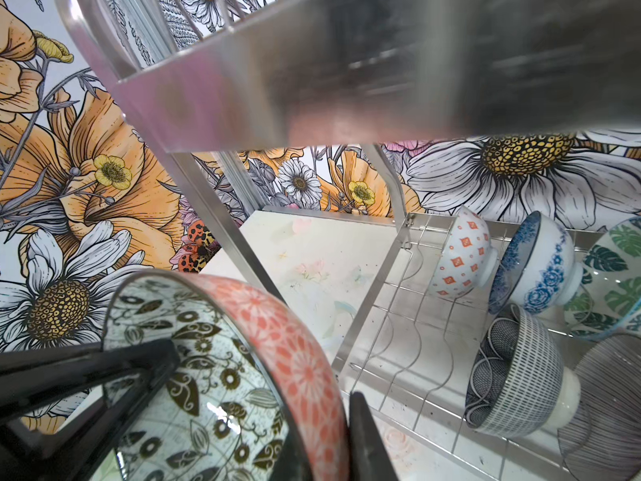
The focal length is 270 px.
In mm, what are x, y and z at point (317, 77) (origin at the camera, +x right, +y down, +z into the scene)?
(0, -37, 67)

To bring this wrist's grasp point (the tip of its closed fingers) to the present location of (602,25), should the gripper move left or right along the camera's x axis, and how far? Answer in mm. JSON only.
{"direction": "right", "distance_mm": 37}

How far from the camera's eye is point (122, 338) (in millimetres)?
123

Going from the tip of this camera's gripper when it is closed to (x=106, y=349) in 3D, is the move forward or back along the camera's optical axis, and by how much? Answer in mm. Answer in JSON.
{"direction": "forward", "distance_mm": 31}

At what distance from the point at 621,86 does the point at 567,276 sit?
287 mm

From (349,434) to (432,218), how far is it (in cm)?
41.4

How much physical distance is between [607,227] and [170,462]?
560mm

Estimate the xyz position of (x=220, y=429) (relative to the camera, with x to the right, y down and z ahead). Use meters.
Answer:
(-0.049, 0.087, 0.130)

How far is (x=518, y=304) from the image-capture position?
241 millimetres

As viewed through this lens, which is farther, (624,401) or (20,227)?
(20,227)

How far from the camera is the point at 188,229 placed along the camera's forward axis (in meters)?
0.682

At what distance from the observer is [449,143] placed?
0.417m

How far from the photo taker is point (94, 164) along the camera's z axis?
52.7cm

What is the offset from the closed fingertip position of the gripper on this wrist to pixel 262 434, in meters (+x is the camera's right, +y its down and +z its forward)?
(-0.030, 0.030, 0.031)

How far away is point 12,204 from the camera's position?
1.487ft

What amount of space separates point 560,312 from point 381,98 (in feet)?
1.199

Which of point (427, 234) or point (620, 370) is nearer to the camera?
point (620, 370)

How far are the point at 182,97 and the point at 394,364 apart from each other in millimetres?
355

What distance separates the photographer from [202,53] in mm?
83

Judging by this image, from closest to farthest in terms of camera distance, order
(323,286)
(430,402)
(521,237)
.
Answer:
1. (430,402)
2. (521,237)
3. (323,286)

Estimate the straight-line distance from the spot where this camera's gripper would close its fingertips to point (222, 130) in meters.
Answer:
0.101

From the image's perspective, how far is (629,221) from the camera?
0.835 ft

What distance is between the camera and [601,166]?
0.333 m

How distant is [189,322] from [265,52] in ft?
0.352

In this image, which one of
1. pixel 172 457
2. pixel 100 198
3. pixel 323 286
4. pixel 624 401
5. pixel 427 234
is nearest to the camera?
pixel 172 457

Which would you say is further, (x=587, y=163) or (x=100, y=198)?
(x=100, y=198)

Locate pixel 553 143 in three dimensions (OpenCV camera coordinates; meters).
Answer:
(0.304, -0.118, 0.345)
